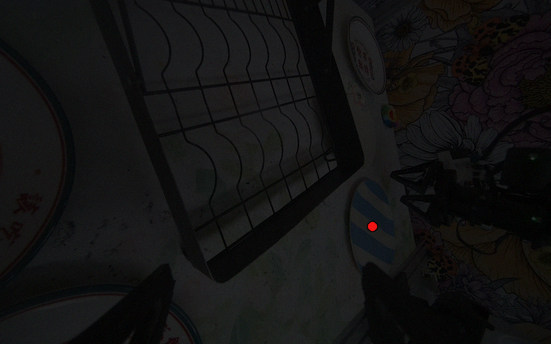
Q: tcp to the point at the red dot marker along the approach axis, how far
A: Approx. 27.3 centimetres
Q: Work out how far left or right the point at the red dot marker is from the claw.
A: Right by 24.3 centimetres
